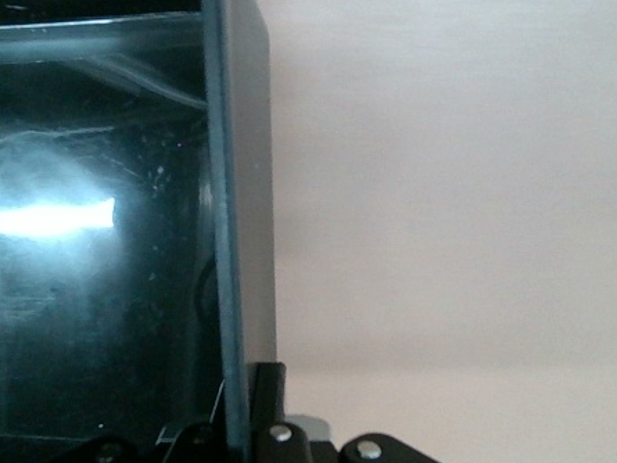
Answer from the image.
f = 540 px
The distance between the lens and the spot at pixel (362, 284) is 36.2 centimeters.
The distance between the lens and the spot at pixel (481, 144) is 33.1 centimeters.
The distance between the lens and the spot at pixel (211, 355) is 27.4 centimeters.
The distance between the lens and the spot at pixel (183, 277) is 27.1 centimeters.
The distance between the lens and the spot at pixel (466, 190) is 34.1 centimeters.
